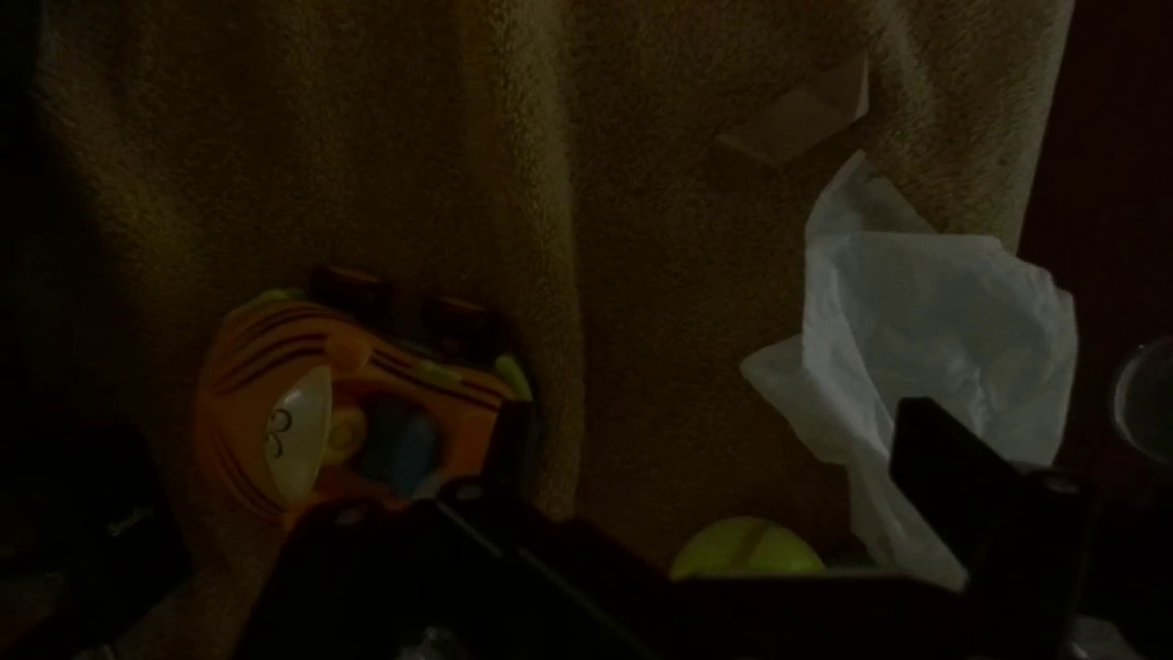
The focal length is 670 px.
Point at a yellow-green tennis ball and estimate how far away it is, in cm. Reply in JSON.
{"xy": [743, 546], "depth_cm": 24.6}
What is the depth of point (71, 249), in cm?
24.7
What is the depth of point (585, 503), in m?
0.279
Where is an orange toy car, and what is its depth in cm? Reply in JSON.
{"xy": [344, 411], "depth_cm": 22.2}
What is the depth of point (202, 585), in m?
0.281
